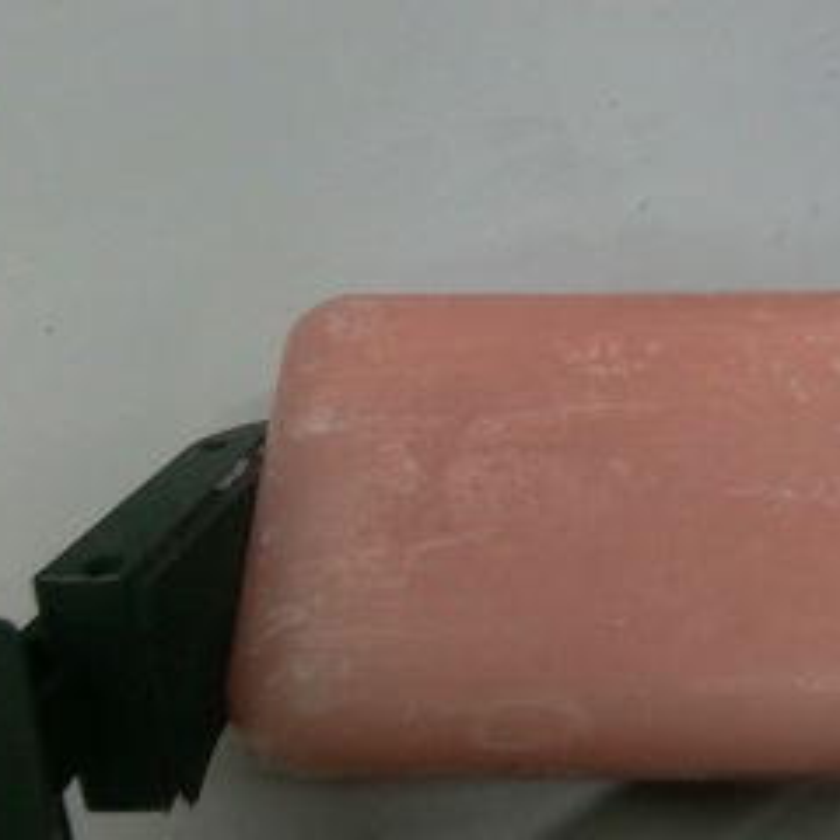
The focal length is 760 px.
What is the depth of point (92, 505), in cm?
10.5
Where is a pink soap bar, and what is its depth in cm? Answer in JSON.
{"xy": [621, 561], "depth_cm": 6.9}
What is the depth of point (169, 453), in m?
0.109
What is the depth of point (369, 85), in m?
0.145
